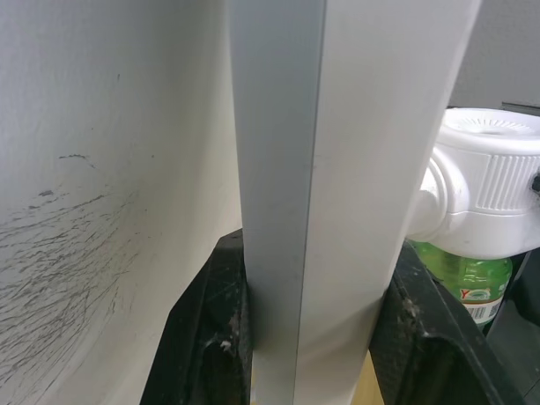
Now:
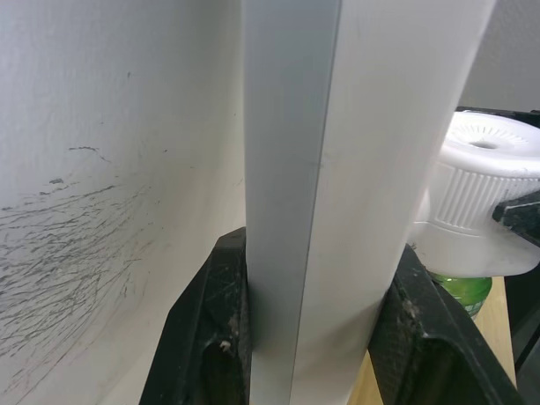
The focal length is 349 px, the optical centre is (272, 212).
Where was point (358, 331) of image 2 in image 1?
on the gripper
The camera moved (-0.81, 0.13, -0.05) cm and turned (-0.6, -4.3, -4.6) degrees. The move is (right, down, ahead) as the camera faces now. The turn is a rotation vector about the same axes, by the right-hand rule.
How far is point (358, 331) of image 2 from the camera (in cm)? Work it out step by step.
Same point in image 1: it moves with the camera, so can't triangulate
Estimated depth ≈ 7.0 cm
